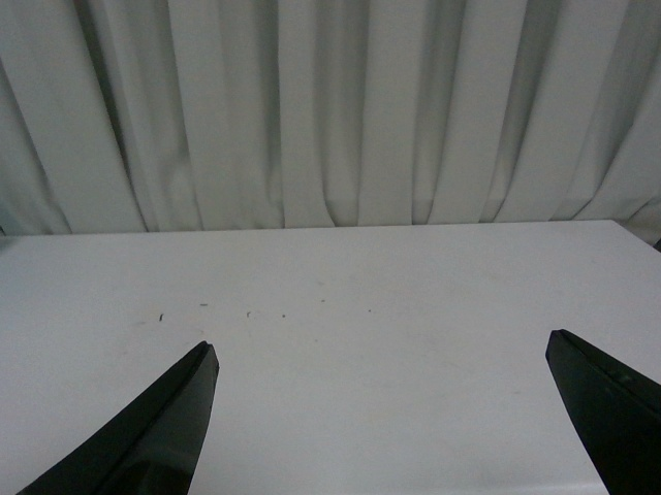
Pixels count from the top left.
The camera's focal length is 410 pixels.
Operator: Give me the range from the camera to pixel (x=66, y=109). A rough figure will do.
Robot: around 55 centimeters
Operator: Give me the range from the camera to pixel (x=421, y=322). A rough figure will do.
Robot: around 50 centimeters
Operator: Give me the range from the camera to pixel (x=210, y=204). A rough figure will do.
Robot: around 64 centimeters
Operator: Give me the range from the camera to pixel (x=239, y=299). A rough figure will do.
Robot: around 55 centimeters
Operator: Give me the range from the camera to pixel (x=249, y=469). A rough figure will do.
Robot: around 34 centimeters
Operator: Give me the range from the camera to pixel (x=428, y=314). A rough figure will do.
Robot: around 52 centimeters
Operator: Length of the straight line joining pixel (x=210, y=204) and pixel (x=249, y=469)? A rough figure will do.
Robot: around 41 centimeters
